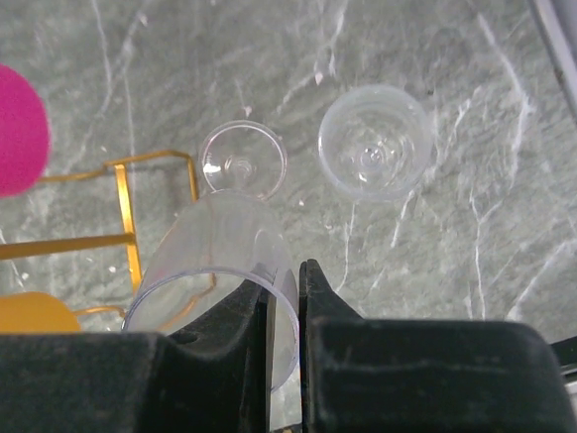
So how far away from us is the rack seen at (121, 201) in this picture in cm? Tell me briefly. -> Somewhere near 37.9 centimeters.
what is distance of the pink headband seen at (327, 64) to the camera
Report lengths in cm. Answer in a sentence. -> This image doesn't seem to have a pink headband in it.
